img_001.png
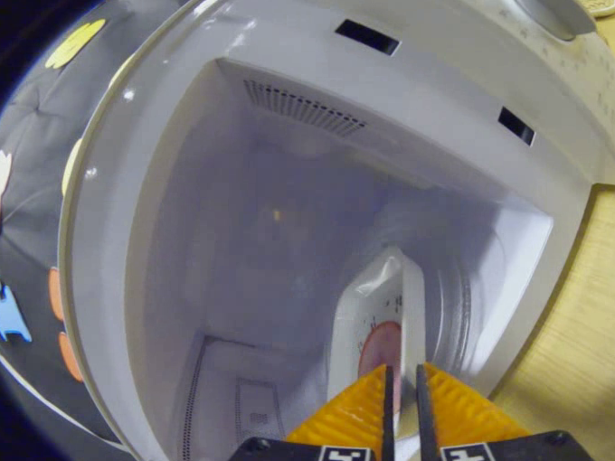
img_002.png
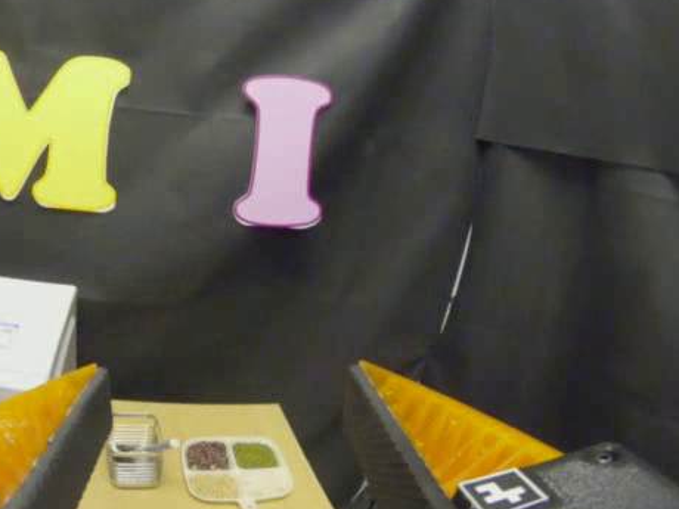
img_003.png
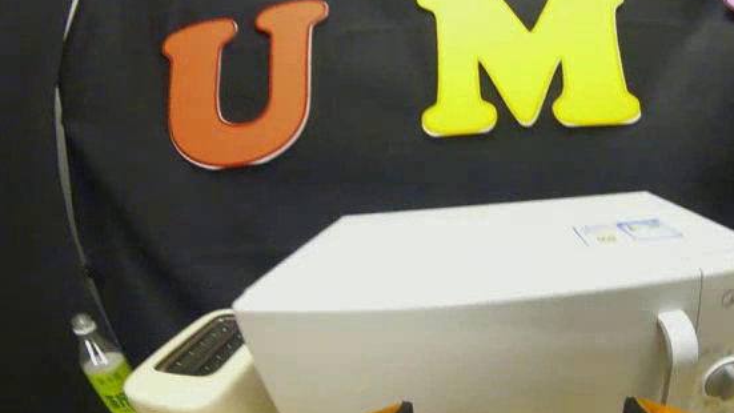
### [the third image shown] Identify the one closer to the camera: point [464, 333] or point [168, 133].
point [464, 333]

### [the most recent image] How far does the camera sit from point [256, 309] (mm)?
275 mm

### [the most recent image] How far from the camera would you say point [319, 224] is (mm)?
648 mm

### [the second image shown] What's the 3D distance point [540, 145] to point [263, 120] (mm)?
549 mm

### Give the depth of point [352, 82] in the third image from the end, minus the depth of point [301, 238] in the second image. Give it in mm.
-800 mm

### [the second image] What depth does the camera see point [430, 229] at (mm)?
1001 mm

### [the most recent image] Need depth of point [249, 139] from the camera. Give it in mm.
645 mm

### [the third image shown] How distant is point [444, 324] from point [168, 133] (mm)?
604 mm

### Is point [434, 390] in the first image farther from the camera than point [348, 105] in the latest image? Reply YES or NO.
NO

